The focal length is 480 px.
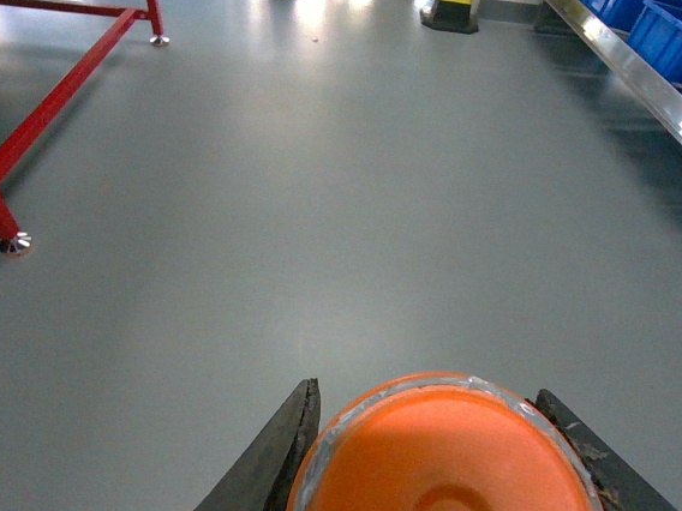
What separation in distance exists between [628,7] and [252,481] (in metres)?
2.573

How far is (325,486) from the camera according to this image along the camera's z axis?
0.067 metres

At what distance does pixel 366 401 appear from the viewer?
0.240 ft

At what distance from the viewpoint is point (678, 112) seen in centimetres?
158.8

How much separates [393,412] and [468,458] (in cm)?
1.2

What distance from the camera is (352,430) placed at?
0.069 meters

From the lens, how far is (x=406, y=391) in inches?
2.85

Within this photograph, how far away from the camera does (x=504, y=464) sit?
66 mm

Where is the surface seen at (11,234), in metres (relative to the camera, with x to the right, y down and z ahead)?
(-0.889, -0.056, 1.334)

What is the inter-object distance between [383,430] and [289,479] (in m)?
0.015

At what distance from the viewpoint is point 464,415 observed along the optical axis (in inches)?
2.74

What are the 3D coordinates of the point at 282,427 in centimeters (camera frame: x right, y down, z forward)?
(-0.9, 2.8, 7.8)

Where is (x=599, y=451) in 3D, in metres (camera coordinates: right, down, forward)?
(0.039, 0.030, 0.070)

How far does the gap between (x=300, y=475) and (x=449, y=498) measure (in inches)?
0.84

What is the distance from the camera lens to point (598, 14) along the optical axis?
2143 mm

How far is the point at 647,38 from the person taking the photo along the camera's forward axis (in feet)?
6.026

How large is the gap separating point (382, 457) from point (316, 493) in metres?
0.010

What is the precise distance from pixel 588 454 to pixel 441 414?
23 millimetres
